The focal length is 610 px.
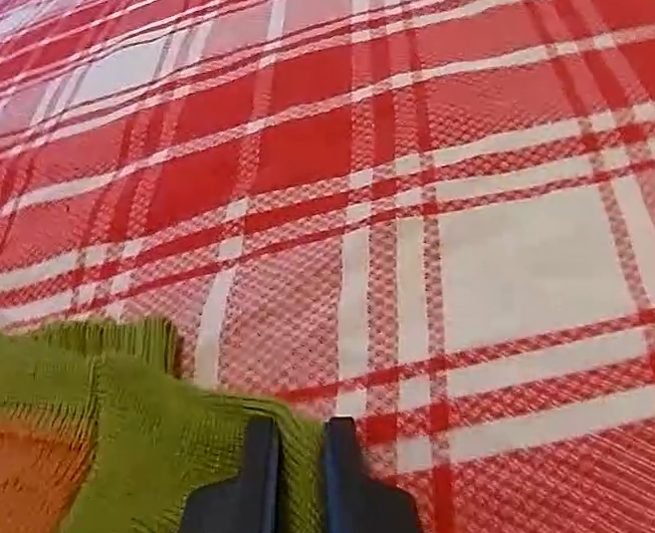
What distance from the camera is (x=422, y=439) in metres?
0.119

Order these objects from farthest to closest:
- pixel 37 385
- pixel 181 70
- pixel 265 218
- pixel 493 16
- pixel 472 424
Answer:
pixel 181 70
pixel 493 16
pixel 265 218
pixel 37 385
pixel 472 424

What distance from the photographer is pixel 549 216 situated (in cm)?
14.4

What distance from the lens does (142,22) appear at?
310 mm

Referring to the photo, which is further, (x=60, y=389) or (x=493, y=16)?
(x=493, y=16)

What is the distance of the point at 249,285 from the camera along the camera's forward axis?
0.160 m

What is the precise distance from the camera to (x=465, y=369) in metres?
0.126

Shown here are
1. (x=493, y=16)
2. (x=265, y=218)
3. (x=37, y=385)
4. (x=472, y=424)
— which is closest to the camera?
(x=472, y=424)

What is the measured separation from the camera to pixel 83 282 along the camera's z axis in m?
0.183

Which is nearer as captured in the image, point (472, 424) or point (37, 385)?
point (472, 424)

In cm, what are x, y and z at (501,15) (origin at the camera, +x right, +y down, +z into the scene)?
(6.5, -9.2, 20.7)

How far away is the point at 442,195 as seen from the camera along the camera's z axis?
0.159 meters

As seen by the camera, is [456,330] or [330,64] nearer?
[456,330]

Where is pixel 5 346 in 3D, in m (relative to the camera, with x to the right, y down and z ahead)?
(-0.088, 0.022, 0.150)

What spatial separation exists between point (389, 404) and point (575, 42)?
138 millimetres

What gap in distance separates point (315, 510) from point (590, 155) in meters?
0.113

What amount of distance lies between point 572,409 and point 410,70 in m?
0.131

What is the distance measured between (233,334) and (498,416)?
0.068m

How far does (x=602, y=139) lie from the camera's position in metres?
0.154

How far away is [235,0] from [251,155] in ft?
0.450

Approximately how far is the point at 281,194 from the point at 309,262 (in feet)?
0.097

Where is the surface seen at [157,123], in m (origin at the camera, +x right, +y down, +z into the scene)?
(-0.066, -0.057, 0.230)

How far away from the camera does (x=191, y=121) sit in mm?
222
